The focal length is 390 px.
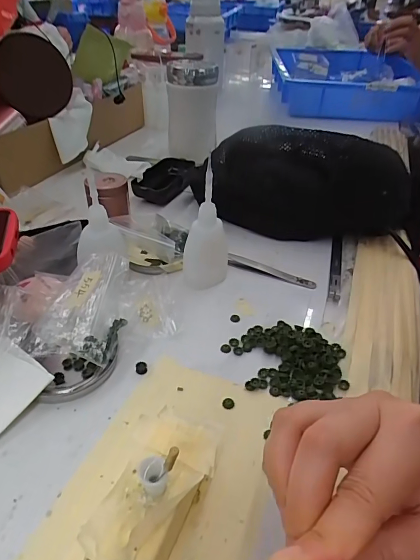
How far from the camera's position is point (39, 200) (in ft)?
1.645

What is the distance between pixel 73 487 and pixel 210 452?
8.6cm

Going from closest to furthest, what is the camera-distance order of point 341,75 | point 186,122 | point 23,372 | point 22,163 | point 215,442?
1. point 215,442
2. point 23,372
3. point 22,163
4. point 186,122
5. point 341,75

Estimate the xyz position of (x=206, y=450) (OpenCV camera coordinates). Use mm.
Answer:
(-2, 93, 215)

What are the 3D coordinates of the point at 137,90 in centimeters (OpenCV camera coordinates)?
(-13.1, -34.4, 71.2)

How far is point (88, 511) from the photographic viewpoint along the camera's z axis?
0.219 meters

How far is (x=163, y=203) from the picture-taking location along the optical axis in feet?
1.716

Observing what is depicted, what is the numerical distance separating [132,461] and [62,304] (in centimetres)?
13.7

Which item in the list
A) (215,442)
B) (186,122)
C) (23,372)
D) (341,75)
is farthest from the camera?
(341,75)

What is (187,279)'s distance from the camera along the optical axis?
14.74 inches

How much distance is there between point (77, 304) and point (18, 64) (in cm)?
41.1

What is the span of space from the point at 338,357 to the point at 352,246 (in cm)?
17.8

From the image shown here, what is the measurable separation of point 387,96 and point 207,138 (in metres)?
0.435

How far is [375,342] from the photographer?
1.050ft

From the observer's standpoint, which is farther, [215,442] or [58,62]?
[58,62]

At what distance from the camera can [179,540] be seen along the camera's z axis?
21.0 centimetres

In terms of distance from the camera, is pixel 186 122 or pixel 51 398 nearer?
pixel 51 398

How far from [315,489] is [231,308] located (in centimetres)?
21.3

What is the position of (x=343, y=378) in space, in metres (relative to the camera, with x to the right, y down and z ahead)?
(0.101, 0.074, 0.297)

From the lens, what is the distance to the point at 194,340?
12.73 inches

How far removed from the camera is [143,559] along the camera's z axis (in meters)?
0.175

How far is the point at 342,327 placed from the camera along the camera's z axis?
0.339 meters

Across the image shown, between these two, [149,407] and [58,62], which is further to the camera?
[58,62]
